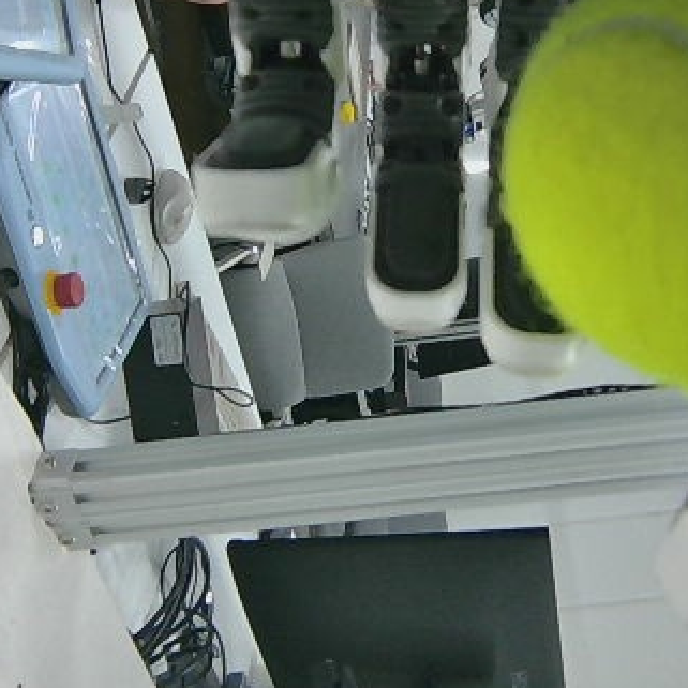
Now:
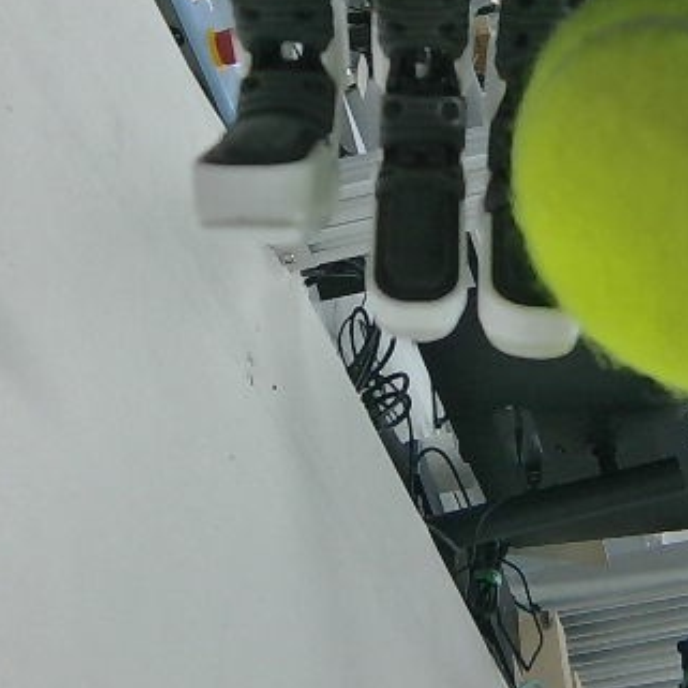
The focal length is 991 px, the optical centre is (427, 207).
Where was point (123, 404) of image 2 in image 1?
out of view
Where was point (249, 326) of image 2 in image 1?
[0, 622]
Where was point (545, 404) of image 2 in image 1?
[367, 660]
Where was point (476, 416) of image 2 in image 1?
[294, 666]
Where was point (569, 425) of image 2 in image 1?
[390, 684]
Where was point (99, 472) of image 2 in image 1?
out of view
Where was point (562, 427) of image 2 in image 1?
[383, 685]
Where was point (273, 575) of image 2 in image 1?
out of view
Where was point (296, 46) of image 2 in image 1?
moved
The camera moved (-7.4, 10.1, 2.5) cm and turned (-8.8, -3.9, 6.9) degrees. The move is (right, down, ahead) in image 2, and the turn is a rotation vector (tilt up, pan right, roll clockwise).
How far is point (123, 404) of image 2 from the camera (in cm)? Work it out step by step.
In image 1: out of view, so can't triangulate
Depth by eye ~ 41.3 cm
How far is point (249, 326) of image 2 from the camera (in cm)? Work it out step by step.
In image 1: (0, 622)
Lens distortion: small
Corrected for the turn = (0, 622) rotated by (8.8, 3.9, -6.9) degrees = (137, 485)
Shift in y = 485 - 326 = 159 px
Pixels from centre = 485 - 207 = 278 px
Depth = (focal length * move down - pixels from centre * move ahead) / shift = (991 * 10.1 - 278 * 2.5) / 159 = (10009.1 - 695) / 159 = 9314.1 / 159 = 58.6 cm
